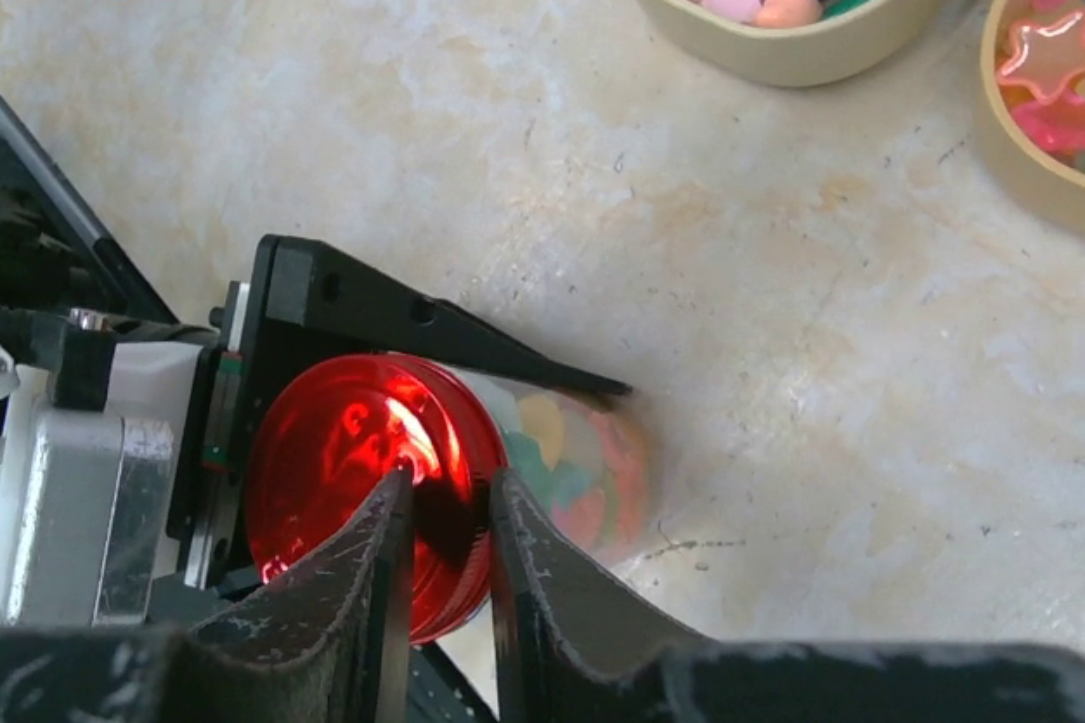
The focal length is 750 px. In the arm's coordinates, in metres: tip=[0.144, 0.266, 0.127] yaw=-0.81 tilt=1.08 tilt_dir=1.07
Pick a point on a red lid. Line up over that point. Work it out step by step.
Red lid: pixel (373, 415)
Spot straight below the gripper: (453, 484)
Gap right in the image ≈ -0.017 m
Gap up in the image ≈ 0.014 m
Image right, in the arm's axes = (cos(yaw), sin(yaw)) = (cos(-0.81), sin(-0.81)) = (0.689, -0.724)
Image up, in the arm's axes = (-sin(yaw), cos(yaw)) = (0.724, 0.689)
Move = gap right × image right + gap up × image up = -0.017 × (0.689, -0.724) + 0.014 × (0.724, 0.689) = (-0.002, 0.022) m
Goal = tip + move = (0.144, 0.266) + (-0.002, 0.022) = (0.142, 0.288) m
Length of the move = √((-0.002)² + 0.022²) = 0.022 m
Lined up before the move (within 0.02 m)? 0.022 ≥ 0.02, so no
